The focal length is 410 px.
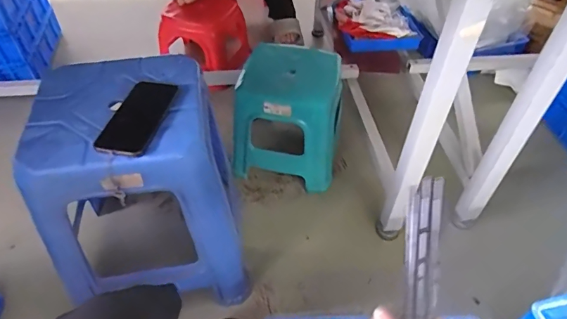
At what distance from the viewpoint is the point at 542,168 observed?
1475mm

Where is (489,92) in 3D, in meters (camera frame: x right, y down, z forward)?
(0.697, -0.227, 1.381)

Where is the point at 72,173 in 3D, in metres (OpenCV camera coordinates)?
(-0.308, 0.020, 0.595)

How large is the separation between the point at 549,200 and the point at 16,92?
70.59 inches

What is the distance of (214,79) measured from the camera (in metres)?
1.154

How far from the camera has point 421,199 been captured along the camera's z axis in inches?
13.15

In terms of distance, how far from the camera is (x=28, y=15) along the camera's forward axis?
1.363 meters

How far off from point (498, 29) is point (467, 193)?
0.756m

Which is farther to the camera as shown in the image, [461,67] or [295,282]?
[295,282]

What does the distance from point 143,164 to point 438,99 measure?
0.488m

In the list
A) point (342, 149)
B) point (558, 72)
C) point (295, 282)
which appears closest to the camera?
point (558, 72)

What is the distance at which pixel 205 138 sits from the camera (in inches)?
25.08

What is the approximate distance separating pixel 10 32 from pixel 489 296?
188.8 cm

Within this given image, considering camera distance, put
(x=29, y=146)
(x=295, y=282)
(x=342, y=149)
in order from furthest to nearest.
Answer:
(x=342, y=149) → (x=295, y=282) → (x=29, y=146)

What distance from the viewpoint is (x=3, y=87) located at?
1180 mm

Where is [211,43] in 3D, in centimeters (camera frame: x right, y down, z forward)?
(-23.3, -37.5, 132.4)

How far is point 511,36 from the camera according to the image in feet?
4.742

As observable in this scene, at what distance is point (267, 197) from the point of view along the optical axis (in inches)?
43.23

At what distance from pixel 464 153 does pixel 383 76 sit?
17.03 inches

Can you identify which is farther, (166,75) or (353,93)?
(353,93)

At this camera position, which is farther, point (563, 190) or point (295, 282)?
point (563, 190)

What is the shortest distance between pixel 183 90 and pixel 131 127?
0.113m

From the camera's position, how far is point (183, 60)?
75.6cm
